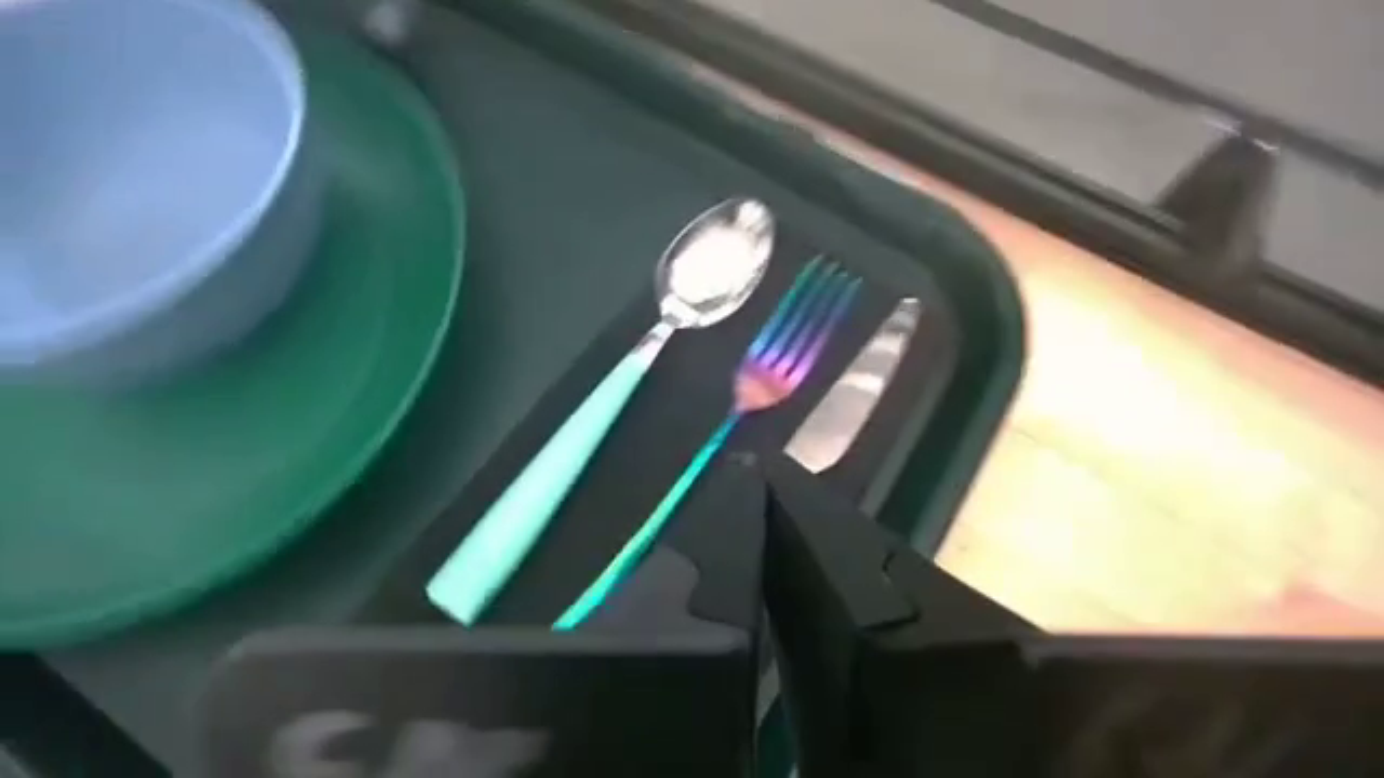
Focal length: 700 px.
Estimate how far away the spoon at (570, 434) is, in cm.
30.2
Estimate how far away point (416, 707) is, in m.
0.034
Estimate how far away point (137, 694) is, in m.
0.236
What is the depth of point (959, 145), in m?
0.341
